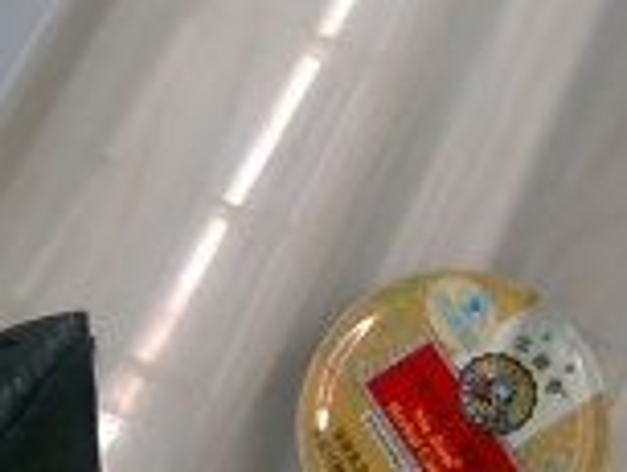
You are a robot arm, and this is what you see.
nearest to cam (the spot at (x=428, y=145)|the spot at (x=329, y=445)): The spot at (x=329, y=445).
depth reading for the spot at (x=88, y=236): 24 cm.
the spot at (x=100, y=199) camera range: 25 cm.
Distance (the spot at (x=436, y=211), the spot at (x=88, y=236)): 9 cm.
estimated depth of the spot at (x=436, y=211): 24 cm.
